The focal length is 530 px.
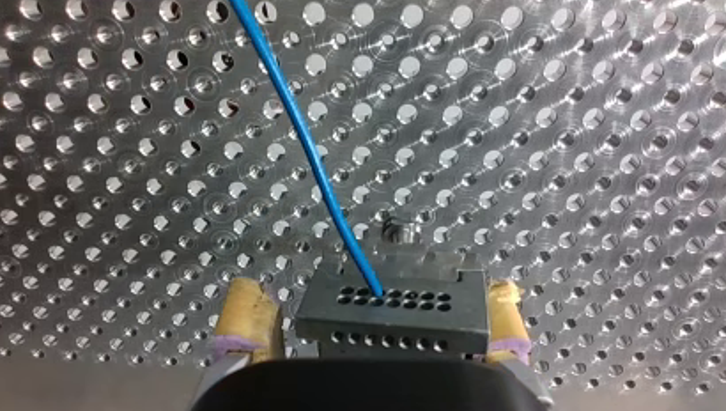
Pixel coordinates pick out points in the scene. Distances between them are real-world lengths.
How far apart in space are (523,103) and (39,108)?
0.737 ft

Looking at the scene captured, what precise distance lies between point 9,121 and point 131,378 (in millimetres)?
165

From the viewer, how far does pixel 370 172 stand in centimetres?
25.9

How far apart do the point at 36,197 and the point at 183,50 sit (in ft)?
0.380

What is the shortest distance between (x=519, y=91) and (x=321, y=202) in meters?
0.107

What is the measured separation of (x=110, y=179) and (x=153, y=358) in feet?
0.382

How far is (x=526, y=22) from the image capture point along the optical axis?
22.5cm

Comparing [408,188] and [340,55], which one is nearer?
[340,55]

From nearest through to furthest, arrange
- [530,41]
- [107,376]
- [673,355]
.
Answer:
[530,41], [673,355], [107,376]

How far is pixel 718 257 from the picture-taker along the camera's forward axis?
0.878 ft

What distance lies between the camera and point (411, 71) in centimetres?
23.7

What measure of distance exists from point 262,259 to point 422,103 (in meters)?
0.118

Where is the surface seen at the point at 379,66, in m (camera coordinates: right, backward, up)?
(0.007, -0.237, 0.061)

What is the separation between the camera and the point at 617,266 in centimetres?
27.3

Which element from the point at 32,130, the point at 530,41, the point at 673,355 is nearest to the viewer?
the point at 530,41

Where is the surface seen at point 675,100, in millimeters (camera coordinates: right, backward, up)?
(137, -236, 46)

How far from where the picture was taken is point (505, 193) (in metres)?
0.260

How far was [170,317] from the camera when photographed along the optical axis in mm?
305

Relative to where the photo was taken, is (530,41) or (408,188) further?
(408,188)

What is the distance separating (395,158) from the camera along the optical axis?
25.5cm

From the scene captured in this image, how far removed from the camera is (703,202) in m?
0.255

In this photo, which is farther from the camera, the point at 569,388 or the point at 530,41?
the point at 569,388

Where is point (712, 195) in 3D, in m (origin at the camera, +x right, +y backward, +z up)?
(0.166, -0.254, 0.005)
